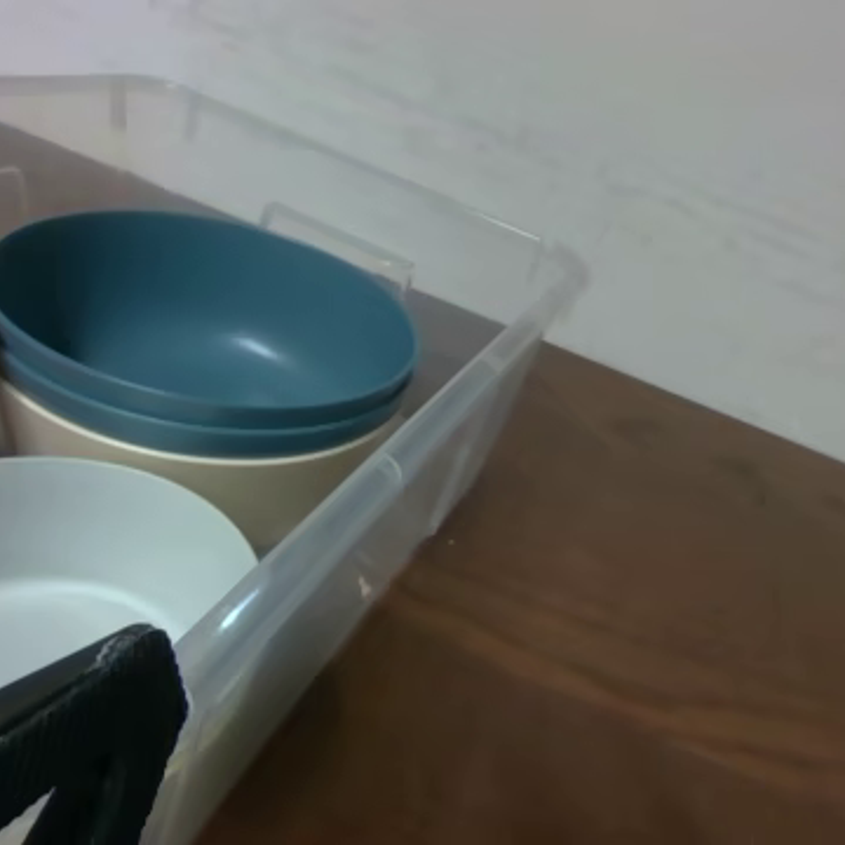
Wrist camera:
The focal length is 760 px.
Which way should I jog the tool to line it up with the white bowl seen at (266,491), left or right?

Confirmed: left.

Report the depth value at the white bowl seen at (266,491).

Close to 281 mm.

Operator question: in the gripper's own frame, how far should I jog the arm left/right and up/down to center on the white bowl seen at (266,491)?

You'd move 100 mm to the left and 70 mm down.

